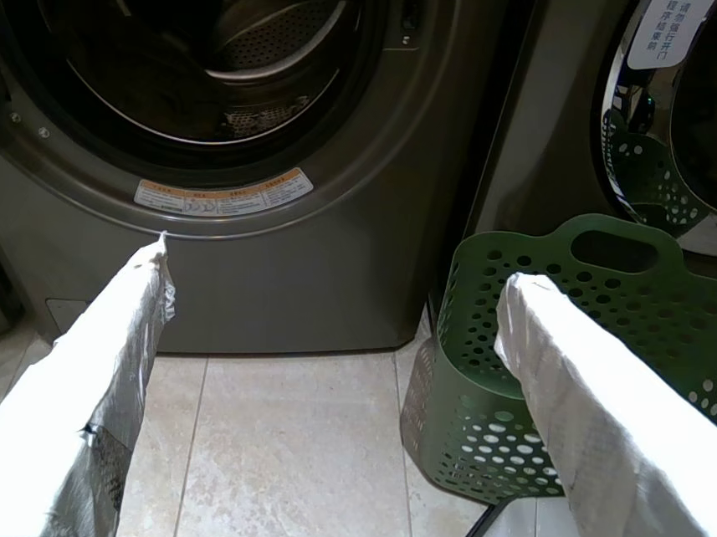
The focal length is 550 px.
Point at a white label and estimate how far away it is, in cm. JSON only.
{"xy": [236, 202], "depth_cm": 76.0}
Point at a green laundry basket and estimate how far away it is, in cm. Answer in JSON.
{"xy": [708, 335], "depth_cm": 70.8}
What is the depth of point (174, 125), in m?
0.963
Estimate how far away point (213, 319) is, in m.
0.909
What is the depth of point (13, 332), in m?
1.028
